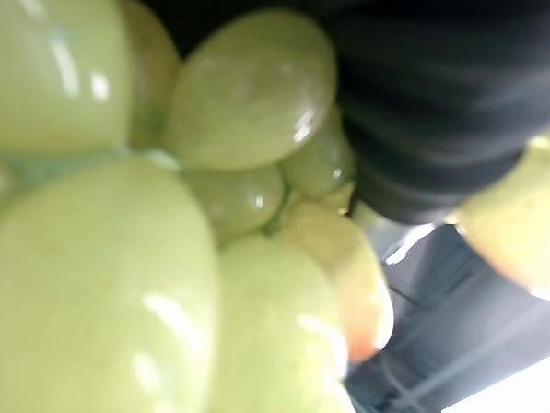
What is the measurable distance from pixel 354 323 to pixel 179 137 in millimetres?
66

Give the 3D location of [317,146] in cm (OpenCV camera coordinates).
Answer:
(1.1, -1.6, 7.6)

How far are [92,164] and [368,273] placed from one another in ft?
0.23

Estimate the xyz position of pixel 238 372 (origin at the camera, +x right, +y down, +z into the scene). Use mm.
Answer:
(-7, 33, 55)

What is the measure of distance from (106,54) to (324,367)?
0.237 ft

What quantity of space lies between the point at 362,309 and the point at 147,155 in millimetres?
67

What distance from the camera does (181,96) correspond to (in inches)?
2.51

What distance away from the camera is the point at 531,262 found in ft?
0.33

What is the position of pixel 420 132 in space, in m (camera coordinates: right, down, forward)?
(0.032, -0.016, 0.065)

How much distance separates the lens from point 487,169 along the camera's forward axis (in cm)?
7.0

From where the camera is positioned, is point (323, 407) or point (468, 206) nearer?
point (323, 407)

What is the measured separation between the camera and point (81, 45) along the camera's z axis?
0.05 meters

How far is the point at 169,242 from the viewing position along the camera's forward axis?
51 mm

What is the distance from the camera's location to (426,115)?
0.06 meters

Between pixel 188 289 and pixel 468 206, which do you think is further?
pixel 468 206

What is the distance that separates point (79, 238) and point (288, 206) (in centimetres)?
5.3

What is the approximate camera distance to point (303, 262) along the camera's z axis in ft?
0.23

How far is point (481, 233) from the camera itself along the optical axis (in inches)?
4.07

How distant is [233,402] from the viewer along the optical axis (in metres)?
0.05

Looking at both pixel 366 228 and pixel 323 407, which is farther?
pixel 366 228

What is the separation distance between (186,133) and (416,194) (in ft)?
0.20
